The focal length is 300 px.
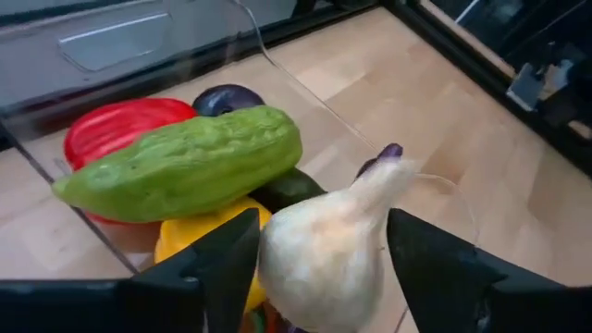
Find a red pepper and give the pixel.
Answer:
(116,125)

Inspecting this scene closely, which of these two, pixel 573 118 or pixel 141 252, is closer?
pixel 141 252

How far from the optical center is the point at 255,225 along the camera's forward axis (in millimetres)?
97

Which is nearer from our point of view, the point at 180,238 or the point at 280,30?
the point at 180,238

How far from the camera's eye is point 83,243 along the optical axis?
0.200 meters

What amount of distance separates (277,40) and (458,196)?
0.297 meters

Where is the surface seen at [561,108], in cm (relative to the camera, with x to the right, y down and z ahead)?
(43.4, -10.1, 48.8)

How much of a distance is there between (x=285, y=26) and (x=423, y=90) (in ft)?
0.748

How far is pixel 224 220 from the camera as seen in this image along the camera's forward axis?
0.165m

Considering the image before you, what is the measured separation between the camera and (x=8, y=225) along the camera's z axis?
191mm

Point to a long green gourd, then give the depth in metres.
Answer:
[186, 166], 0.129 metres

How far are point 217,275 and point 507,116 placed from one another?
591mm

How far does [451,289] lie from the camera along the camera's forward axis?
69 millimetres

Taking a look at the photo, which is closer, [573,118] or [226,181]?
[226,181]

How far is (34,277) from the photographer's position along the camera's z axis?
0.597 ft

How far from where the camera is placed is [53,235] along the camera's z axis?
0.644 feet

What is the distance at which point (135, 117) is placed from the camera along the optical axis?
17.9 cm

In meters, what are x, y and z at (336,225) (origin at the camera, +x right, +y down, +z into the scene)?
(0.013, 0.019, 0.105)

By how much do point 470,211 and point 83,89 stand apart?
0.408 meters
